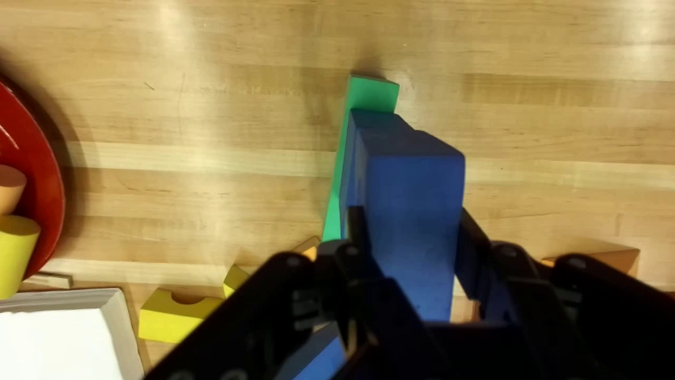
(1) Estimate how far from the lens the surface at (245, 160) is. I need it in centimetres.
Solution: Approximately 37.9 cm.
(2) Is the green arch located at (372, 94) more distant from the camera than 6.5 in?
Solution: yes
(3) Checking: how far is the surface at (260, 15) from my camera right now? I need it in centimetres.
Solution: The camera is 33.7 cm from the surface at (260, 15).
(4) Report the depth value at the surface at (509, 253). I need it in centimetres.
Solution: It's about 12.5 cm away.
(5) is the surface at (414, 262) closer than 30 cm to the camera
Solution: yes
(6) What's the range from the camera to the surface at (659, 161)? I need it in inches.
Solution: Depth: 15.0 in.
